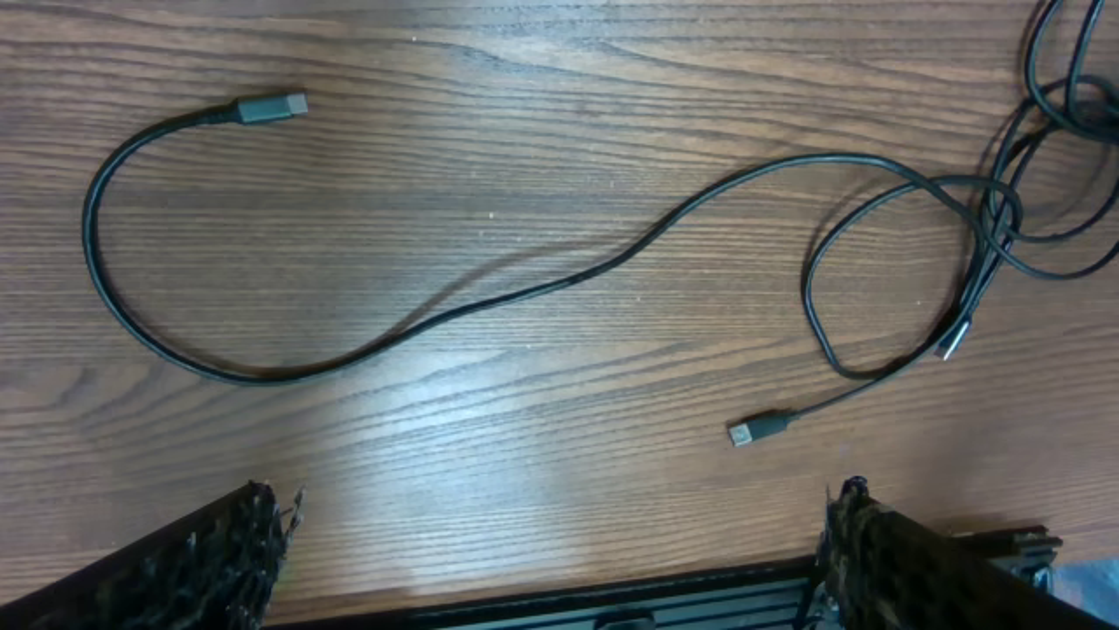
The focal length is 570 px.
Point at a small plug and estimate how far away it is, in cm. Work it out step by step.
Location: (763, 426)
Endpoints: (732, 436), (796, 413)
Size in pixels = sqrt((796 - 732)**2 + (436 - 413)**2) = 68 px
Actual size ~ 4.7 cm
Depth = focal length * actual size / size in pixels = 570 * 4.7 / 68 = 39.4 cm
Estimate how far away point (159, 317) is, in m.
0.28
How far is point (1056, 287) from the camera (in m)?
0.39
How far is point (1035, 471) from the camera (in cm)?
47.7
